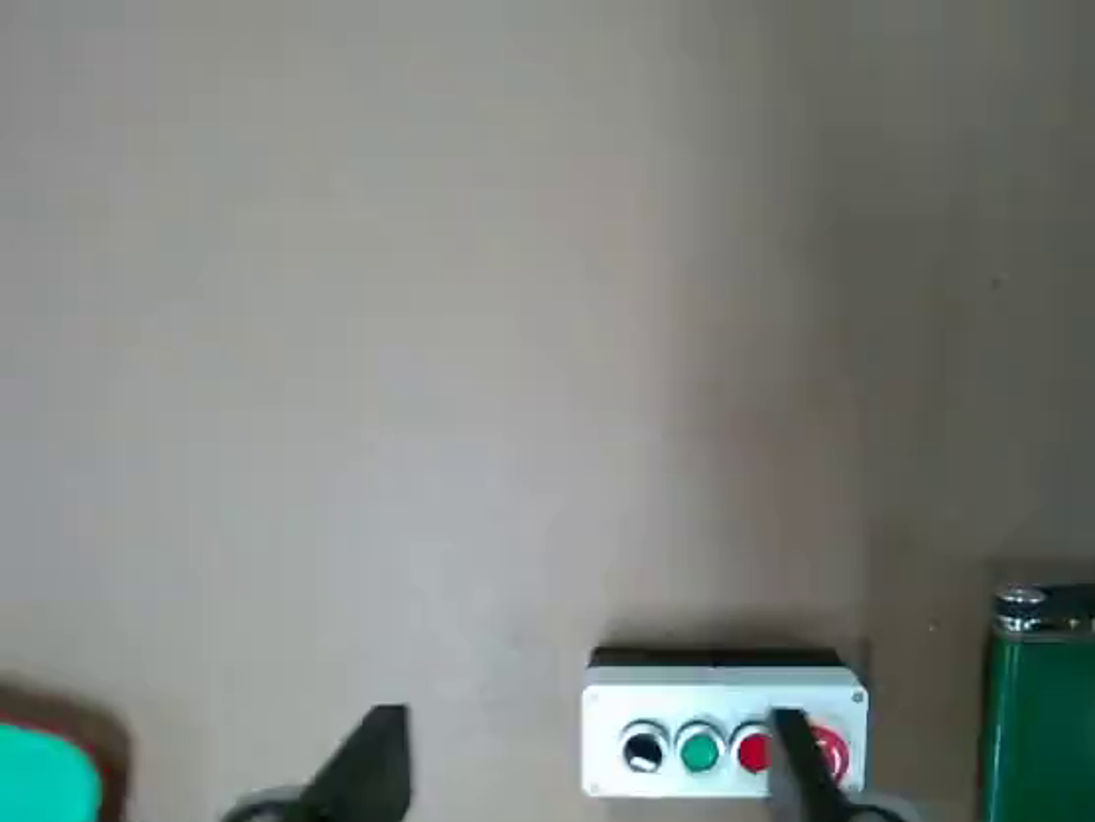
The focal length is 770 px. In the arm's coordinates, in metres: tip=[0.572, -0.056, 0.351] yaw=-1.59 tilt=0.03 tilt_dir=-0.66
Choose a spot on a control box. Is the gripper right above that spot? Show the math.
Control box: pixel (723, 718)
Going straight down, the gripper lands at: (619, 507)
Error right in the picture ≈ 0.062 m
Error up in the picture ≈ -0.120 m
Picture right, in the arm's axes = (cos(yaw), sin(yaw)) = (cos(-1.59), sin(-1.59)) = (-0.019, -1.000)
Picture up, in the arm's axes = (-sin(yaw), cos(yaw)) = (1.000, -0.019)
Move = error right * picture right + error up * picture up = 0.062 * (-0.019, -1.000) + (-0.120) * (1.000, -0.019) = (-0.121, -0.060) m
New position = tip + move = (0.572, -0.056) + (-0.121, -0.060) = (0.451, -0.116) m
Distance to move = sqrt((-0.121)^2 + (-0.060)^2) = 0.135 m
Lined up (within 0.02 m)? 0.135 >= 0.02, so no
